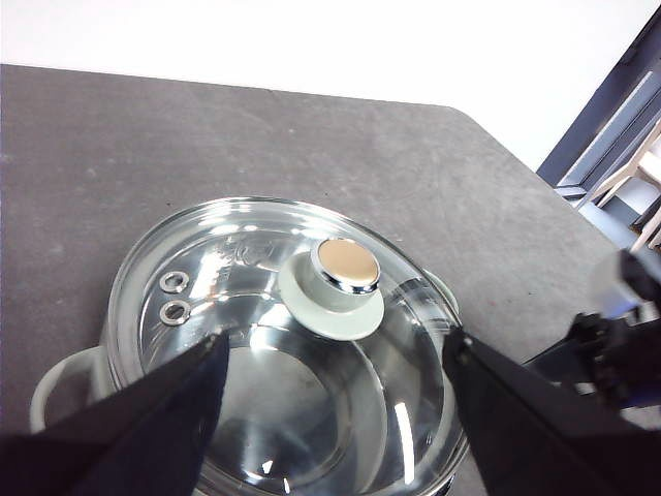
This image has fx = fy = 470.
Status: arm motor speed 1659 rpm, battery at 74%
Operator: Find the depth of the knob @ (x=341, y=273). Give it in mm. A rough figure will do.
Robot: around 256 millimetres
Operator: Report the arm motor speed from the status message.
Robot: 1659 rpm
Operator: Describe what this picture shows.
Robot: A pot with a clear glass lid sits on a dark grey surface, with dark, blurry gripper fingers in the foreground.
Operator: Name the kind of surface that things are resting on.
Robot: a dark grey tabletop
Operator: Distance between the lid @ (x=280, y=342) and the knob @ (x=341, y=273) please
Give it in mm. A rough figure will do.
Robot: around 174 millimetres
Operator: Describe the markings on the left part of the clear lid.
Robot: two small metal-rimmed rings
